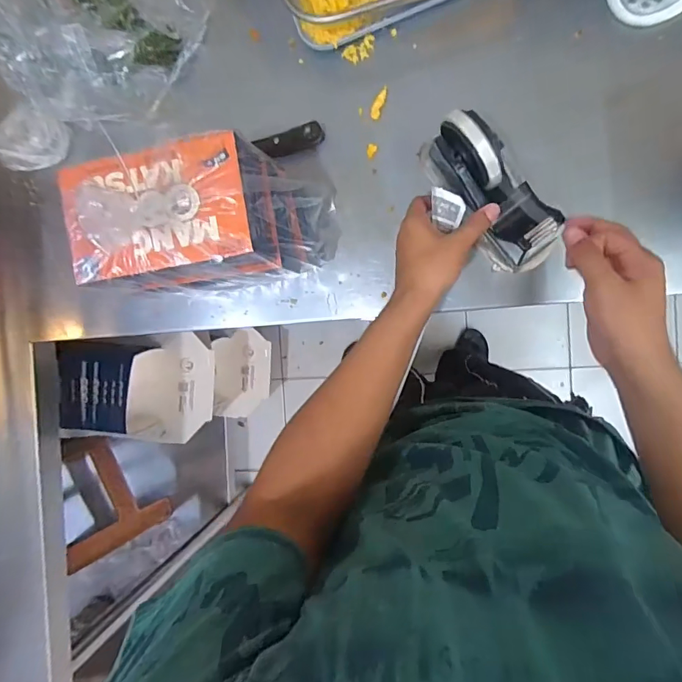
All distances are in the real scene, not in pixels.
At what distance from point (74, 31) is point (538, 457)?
70.7 centimetres

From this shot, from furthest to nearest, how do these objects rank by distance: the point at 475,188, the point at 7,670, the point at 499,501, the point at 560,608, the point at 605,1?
the point at 7,670, the point at 605,1, the point at 475,188, the point at 499,501, the point at 560,608

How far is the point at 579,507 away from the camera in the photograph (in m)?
0.286

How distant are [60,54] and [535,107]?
0.573 meters

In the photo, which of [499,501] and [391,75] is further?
[391,75]

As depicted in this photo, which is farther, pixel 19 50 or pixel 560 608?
pixel 19 50

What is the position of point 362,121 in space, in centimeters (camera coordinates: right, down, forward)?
(3.0, -27.3, 54.2)

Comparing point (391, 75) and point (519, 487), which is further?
point (391, 75)

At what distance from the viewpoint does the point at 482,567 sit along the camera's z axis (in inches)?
9.60

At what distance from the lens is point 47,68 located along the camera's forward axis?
56.0 centimetres

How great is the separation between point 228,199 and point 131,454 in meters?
1.287

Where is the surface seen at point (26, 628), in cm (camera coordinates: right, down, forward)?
(-56.5, 52.3, 90.3)

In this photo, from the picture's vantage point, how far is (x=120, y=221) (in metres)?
0.415

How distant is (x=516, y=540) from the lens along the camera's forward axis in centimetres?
26.5

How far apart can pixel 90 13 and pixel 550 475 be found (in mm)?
730

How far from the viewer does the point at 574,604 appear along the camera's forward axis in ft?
0.703

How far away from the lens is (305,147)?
55.1cm

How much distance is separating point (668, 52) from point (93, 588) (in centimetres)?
193.0

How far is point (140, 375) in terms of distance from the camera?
1.099m

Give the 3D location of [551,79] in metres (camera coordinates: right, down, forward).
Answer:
(0.245, -0.302, 0.479)

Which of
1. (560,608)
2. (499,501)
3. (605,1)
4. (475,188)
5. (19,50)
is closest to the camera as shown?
(560,608)

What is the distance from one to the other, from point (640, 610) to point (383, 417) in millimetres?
222

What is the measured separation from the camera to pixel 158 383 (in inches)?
44.65
